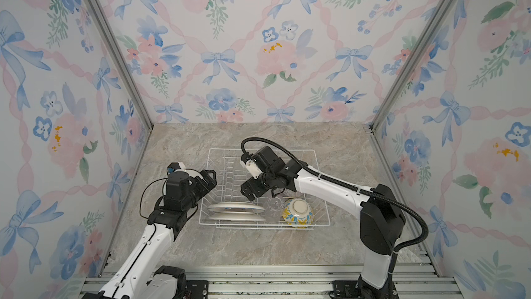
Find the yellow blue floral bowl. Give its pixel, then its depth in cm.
(297, 213), 85.1 cm
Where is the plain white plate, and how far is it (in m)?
(237, 215), 0.930 m
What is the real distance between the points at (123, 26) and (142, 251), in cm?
80.3
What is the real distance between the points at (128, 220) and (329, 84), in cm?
102.3
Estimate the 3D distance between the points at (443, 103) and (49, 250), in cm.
132.1
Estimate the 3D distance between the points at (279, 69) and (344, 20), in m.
0.295
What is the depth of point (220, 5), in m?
0.828
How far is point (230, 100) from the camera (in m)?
1.146
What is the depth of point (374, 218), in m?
0.464
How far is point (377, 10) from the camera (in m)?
0.836
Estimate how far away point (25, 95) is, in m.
0.548
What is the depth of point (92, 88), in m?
0.826
